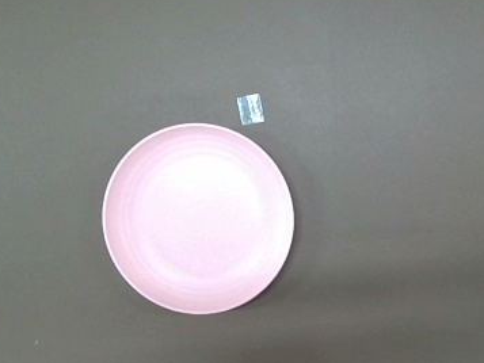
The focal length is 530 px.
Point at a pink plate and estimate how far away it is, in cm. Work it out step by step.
Pixel: (198, 205)
Opposite edges: (103, 218), (293, 218)
Size in pixels = 293 − 103 = 190 px
Actual size ≈ 19.5 cm
Distance = focal length × actual size / size in pixels = 530 × 19.5 / 190 = 54.4 cm
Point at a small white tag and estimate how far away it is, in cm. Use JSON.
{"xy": [248, 103], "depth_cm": 55.2}
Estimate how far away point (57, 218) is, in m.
0.565
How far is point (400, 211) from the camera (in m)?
0.563
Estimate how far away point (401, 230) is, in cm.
56.4
